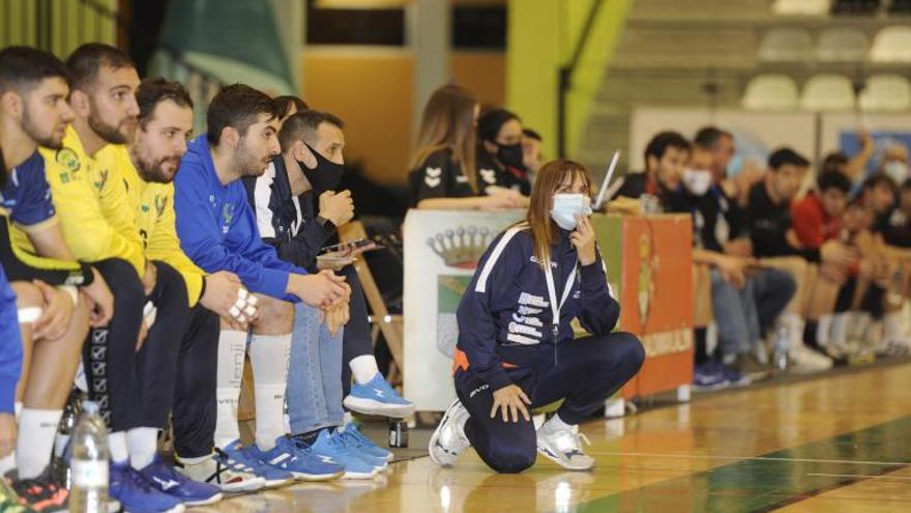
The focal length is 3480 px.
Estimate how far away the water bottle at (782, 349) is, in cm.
1996.7
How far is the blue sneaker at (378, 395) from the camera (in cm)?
1159.5
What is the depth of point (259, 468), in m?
10.424
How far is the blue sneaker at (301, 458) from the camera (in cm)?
1062.2
